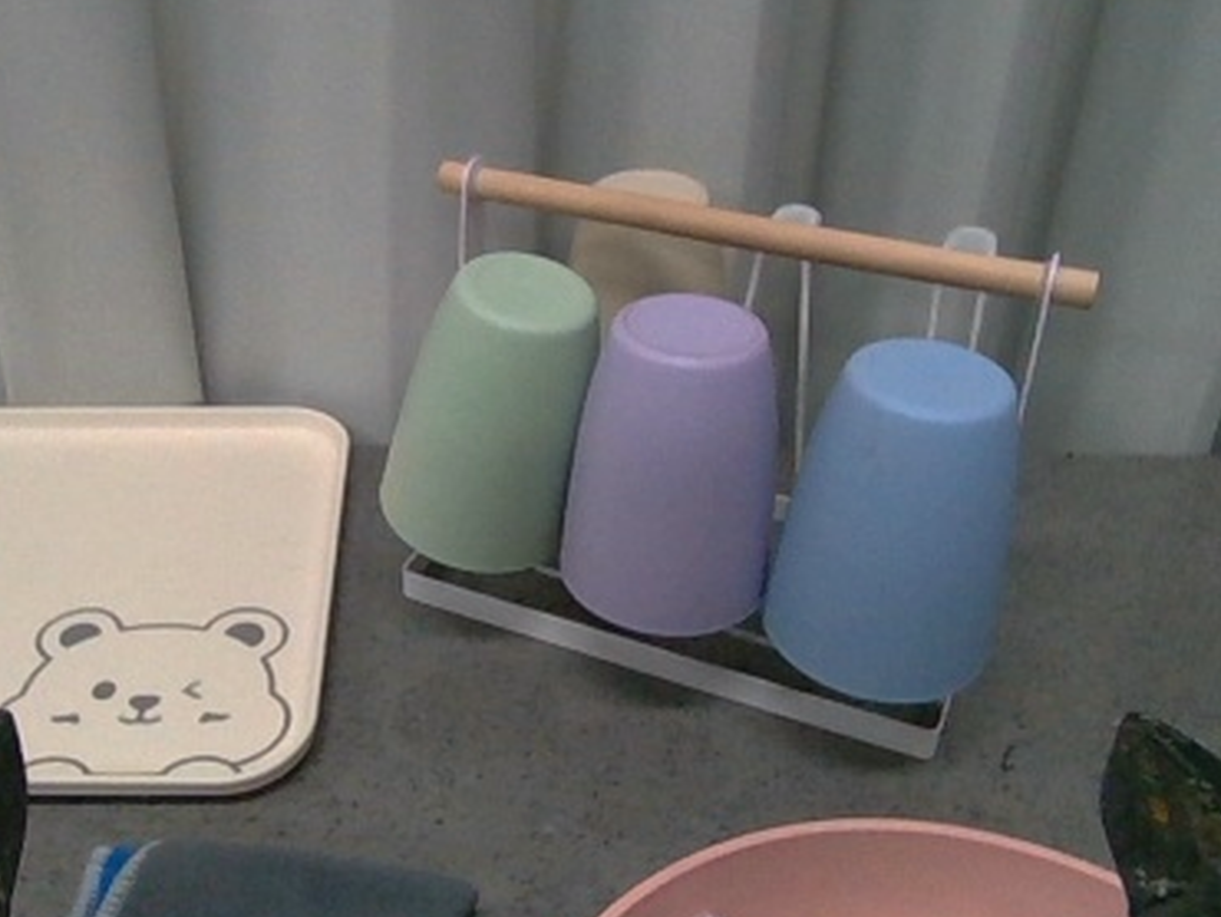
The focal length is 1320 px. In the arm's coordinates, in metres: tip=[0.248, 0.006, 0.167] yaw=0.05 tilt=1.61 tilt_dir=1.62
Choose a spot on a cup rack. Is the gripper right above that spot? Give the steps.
Cup rack: pixel (734, 664)
Where the gripper would land: below the image
Error right in the image ≈ 0.101 m
Error up in the image ≈ 0.334 m
Image right, in the arm's axes = (cos(yaw), sin(yaw)) = (cos(0.05), sin(0.05)) = (0.999, 0.050)
Image up, in the arm's axes = (-sin(yaw), cos(yaw)) = (-0.050, 0.999)
Move = error right · image right + error up · image up = 0.101 · (0.999, 0.050) + 0.334 · (-0.050, 0.999) = (0.084, 0.339) m
New position = tip + move = (0.248, 0.006) + (0.084, 0.339) = (0.332, 0.345) m
Length of the move = √(0.084² + 0.339²) = 0.349 m
Lined up (within 0.02 m)? 0.349 ≥ 0.02, so no
